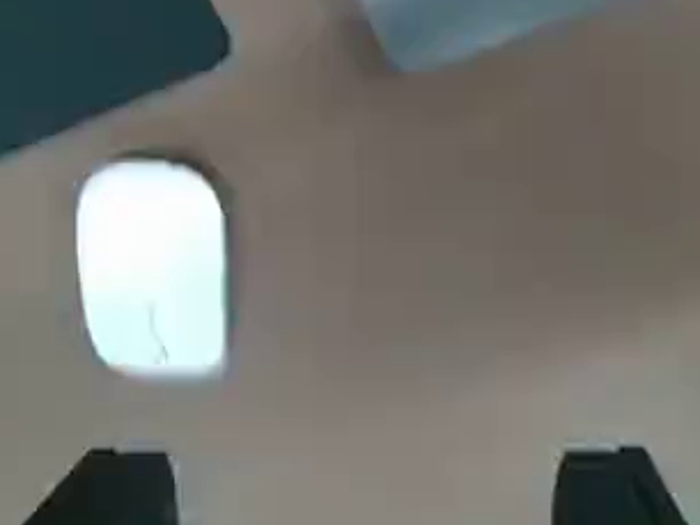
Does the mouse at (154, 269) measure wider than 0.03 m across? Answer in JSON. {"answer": true}
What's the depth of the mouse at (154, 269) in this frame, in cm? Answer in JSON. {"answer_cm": 36.8}
